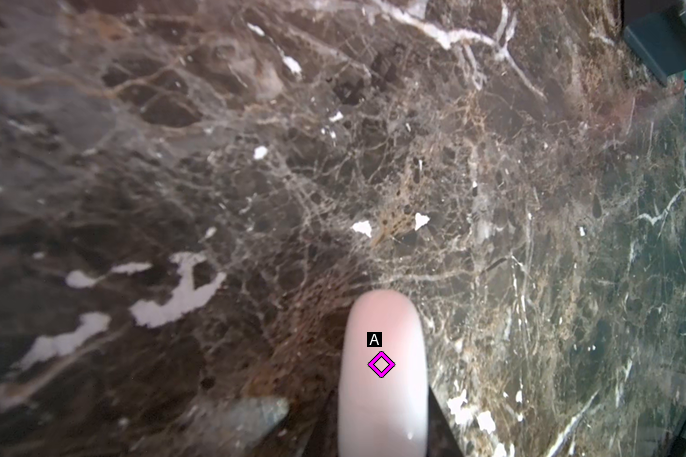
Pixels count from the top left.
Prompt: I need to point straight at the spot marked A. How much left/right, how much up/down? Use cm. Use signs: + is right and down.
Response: (0.1, -3.2)

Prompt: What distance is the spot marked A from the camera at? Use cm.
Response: 6.7

